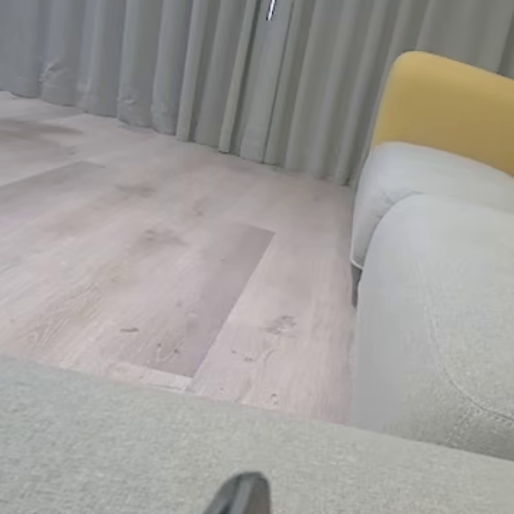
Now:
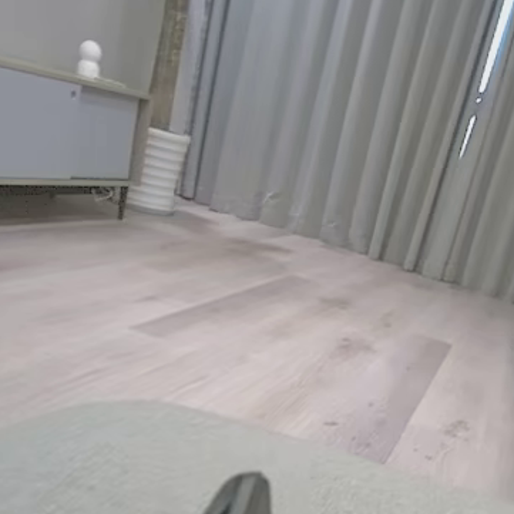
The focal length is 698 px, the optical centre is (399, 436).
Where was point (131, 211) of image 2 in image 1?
out of view
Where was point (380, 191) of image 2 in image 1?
[182, 60]
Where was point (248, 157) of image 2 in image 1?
[17, 21]
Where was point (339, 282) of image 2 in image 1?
[141, 167]
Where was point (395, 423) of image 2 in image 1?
[208, 324]
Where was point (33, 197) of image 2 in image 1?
out of view
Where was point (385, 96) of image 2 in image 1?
out of view
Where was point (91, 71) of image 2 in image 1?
out of view
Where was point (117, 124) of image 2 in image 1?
out of view
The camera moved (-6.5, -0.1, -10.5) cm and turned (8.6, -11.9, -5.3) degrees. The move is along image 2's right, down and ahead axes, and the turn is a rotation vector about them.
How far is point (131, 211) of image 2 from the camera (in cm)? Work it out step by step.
In image 1: out of view, so can't triangulate
Depth ≈ 305.8 cm
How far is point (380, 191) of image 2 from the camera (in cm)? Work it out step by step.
In image 1: (182, 60)
Lens distortion: too large to triangulate
Depth ≈ 365.4 cm
